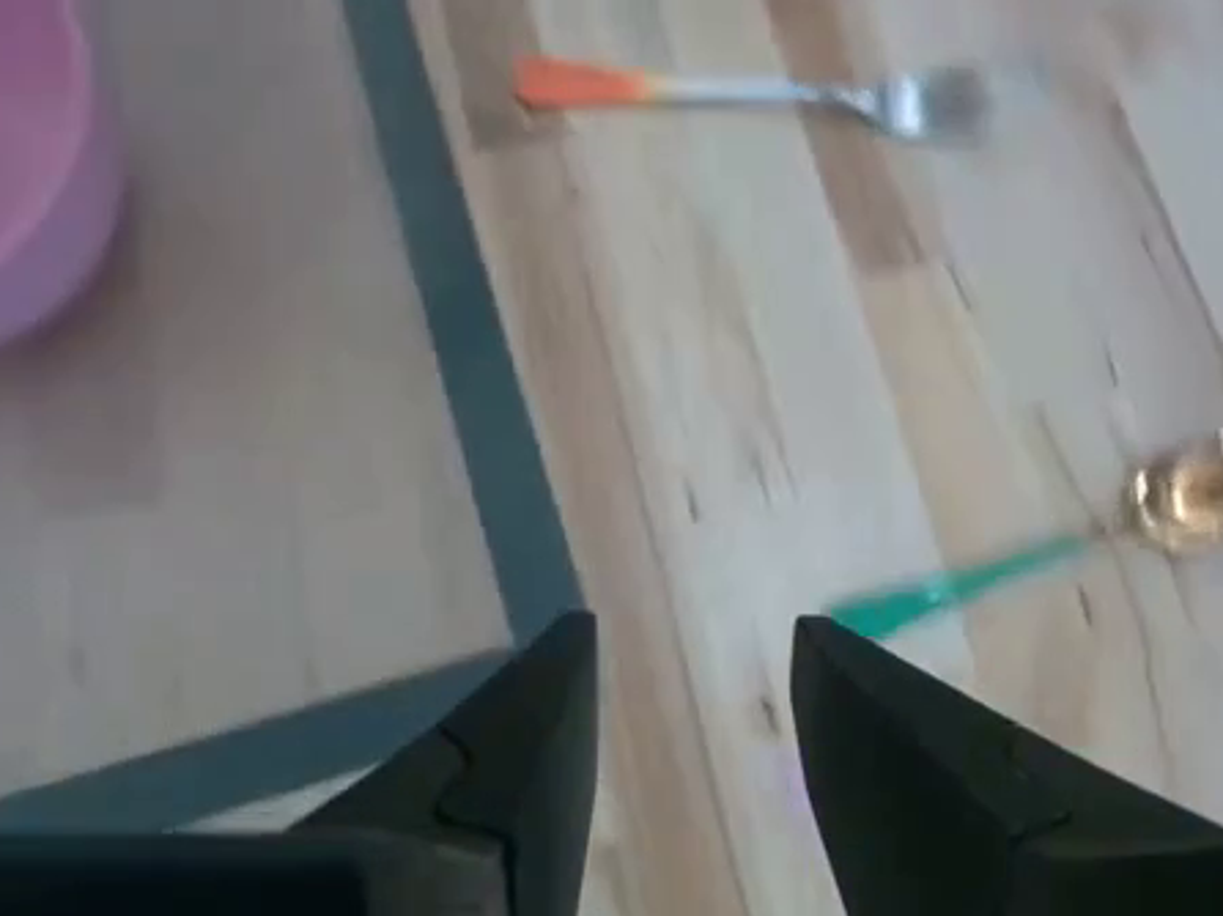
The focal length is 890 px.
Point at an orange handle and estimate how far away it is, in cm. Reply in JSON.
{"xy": [560, 83], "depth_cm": 34.8}
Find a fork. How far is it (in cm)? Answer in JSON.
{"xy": [925, 105], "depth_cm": 34.9}
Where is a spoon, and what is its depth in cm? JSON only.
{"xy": [1210, 484], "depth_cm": 31.1}
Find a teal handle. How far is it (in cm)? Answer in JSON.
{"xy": [900, 612], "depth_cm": 29.9}
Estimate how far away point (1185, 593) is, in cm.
30.3
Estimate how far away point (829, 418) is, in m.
0.316
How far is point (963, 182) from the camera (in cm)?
34.1
